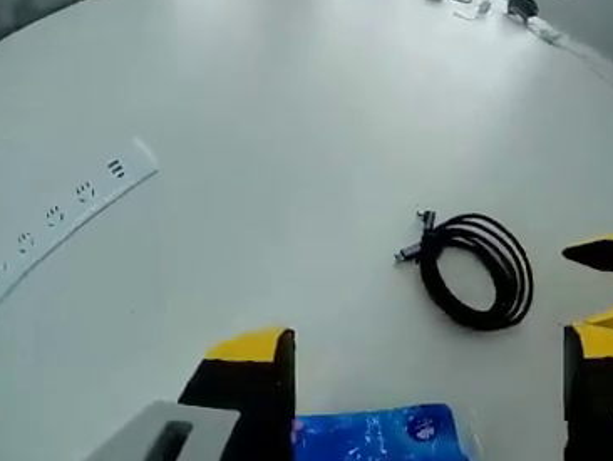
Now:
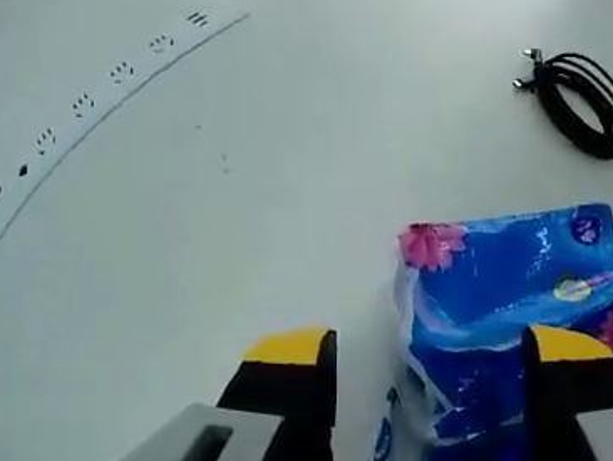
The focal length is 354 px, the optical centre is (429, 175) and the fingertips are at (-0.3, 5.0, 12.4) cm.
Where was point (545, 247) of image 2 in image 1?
[374, 444]
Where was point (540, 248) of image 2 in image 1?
[369, 444]
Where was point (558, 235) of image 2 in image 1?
[393, 432]
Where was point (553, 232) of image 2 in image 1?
[388, 429]
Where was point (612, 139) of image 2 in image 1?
[495, 314]
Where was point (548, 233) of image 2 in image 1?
[377, 432]
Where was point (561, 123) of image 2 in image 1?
[440, 298]
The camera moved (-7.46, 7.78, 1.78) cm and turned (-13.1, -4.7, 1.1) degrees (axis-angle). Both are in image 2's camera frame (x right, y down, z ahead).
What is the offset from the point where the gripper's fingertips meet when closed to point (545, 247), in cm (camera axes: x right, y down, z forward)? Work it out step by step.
Match in image 1: (374, 444)
Lens distortion: too large to triangulate
Depth: about 17.5 cm
Right of the camera: about 6.0 cm
Down from the camera: about 3.8 cm
Offset = (right, down, depth) - fingertips = (6.0, 3.8, 17.5) - (-0.3, 5.0, 12.4) = (6.3, -1.2, 5.1) cm
Between the fingers? no
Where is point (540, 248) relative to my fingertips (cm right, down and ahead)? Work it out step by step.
Match in image 1: (369, 444)
Lens distortion: too large to triangulate
Depth: about 17.4 cm
Right of the camera: about 5.7 cm
Down from the camera: about 3.8 cm
Offset = (right, down, depth) - fingertips = (5.7, 3.8, 17.4) - (-0.3, 5.0, 12.4) = (6.0, -1.2, 5.0) cm
Between the fingers? no
